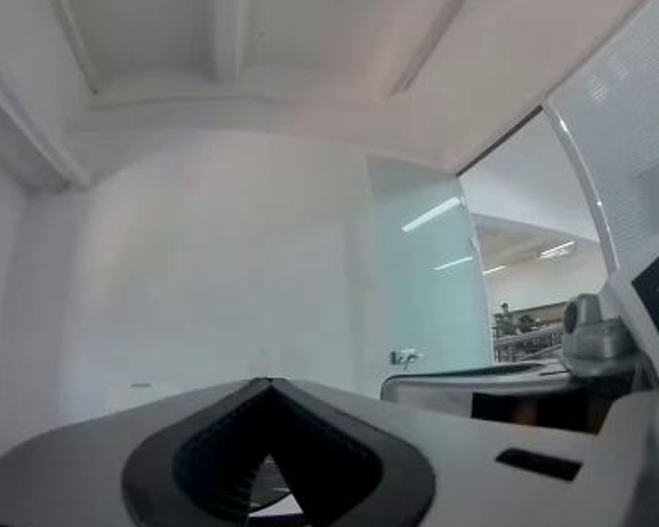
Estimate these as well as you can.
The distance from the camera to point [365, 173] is 179.0 cm.
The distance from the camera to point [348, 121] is 210.8 cm.
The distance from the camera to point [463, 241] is 190.3 cm.
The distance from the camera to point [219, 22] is 127.6 cm.
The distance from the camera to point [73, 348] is 92.0 cm.
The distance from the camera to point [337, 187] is 168.8 cm.
